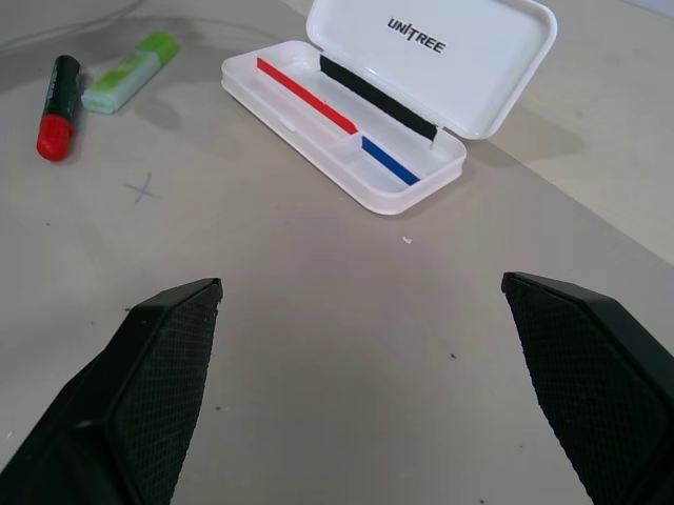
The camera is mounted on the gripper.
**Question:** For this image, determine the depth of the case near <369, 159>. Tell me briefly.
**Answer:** It's 28.4 cm away.

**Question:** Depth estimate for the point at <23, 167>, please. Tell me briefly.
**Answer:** Somewhere near 26.4 cm.

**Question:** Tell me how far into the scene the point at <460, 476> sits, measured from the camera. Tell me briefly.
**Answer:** Its depth is about 14.6 cm.

